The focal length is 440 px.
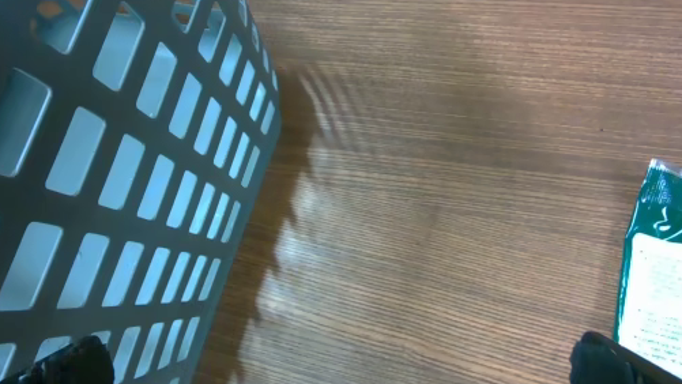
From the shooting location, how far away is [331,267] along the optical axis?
30.5 cm

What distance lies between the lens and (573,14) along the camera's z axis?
315 mm

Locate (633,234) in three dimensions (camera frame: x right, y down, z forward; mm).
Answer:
(175, 26, 261)

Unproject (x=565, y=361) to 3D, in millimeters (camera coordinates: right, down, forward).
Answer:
(134, 101, 258)

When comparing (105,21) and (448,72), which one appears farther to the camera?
(448,72)

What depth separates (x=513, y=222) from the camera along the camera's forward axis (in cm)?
28.6

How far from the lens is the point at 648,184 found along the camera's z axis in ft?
0.880

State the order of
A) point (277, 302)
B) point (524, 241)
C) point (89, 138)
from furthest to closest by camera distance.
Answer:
1. point (89, 138)
2. point (277, 302)
3. point (524, 241)

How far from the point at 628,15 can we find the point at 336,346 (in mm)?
302

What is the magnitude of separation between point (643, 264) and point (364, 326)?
0.171 meters

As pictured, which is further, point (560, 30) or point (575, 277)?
point (560, 30)

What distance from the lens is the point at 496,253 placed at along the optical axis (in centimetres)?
28.3

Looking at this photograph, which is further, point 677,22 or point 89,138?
point 89,138

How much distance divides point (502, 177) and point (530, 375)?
0.409ft

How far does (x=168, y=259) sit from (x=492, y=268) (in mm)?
195

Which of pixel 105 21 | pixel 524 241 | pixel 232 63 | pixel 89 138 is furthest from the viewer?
pixel 89 138

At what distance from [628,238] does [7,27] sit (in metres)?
0.310

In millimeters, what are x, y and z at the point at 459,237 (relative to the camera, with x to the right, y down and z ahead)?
(78, 30, 291)

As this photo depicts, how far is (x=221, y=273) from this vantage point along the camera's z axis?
305 millimetres

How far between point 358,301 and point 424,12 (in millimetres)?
223

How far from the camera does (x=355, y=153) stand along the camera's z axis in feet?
1.063

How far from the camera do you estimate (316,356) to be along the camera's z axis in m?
0.292

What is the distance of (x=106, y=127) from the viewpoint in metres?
0.168
